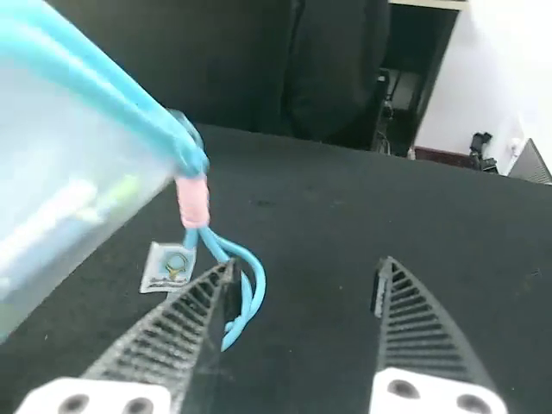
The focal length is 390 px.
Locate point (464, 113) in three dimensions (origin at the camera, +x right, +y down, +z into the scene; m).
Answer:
(0.476, -0.218, 0.964)

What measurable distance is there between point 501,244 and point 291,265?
6.90 inches

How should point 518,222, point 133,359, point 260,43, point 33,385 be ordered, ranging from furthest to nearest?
point 260,43, point 518,222, point 33,385, point 133,359

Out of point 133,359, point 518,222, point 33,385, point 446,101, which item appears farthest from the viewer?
point 446,101

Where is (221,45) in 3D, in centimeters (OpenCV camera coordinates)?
(-5.6, -17.8, 44.5)

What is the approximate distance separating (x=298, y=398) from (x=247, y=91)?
1.171ft

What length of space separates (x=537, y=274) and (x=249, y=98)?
348 millimetres

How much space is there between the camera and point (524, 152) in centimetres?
75.1

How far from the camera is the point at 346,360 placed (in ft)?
0.799

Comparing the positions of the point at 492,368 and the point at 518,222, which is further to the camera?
the point at 518,222

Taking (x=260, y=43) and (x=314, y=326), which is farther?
(x=260, y=43)

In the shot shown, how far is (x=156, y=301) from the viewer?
0.273m

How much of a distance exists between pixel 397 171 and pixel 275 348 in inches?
9.00

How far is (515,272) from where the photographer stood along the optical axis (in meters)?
0.299

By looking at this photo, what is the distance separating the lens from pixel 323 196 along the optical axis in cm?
36.3

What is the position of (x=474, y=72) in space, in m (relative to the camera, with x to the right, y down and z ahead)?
(0.472, -0.299, 0.907)

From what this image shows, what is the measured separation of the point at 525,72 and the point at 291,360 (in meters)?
0.856

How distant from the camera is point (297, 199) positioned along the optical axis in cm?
35.9

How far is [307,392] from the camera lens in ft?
0.751

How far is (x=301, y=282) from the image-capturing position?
28.8 centimetres

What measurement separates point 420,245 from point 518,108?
0.728 m

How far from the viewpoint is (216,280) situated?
123 mm

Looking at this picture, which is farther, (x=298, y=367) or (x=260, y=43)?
(x=260, y=43)
